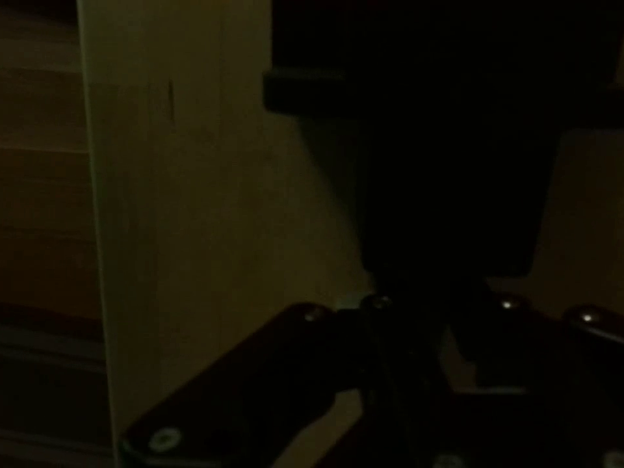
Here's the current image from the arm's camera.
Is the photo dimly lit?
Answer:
Yes, the photo is very dark.
is the point @ (463, 143) more distant from the lens than point (241, 259)
Return a boolean.
Answer:
False
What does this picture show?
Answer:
It shows a dark gripper and a black shape above a light wooden surface in dim light, with darker wood at the left.
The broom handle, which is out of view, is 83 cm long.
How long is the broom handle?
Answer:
83 cm
